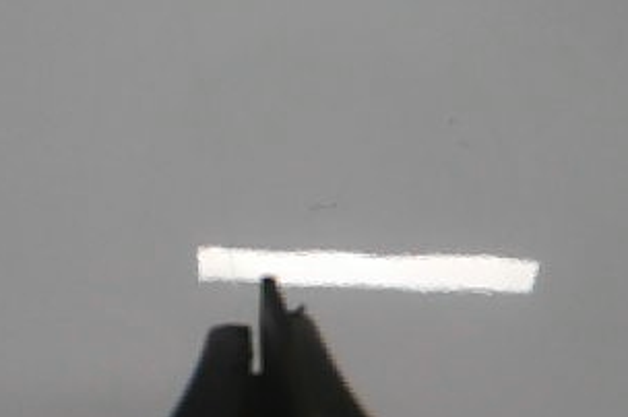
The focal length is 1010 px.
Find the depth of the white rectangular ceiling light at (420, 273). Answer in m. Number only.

0.336

